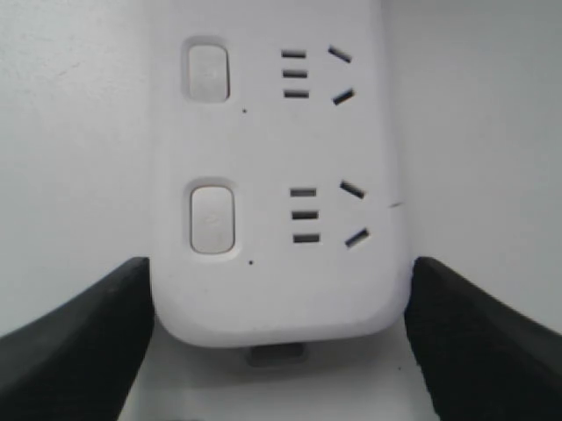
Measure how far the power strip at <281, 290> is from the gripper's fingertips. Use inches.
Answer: 0.5 in
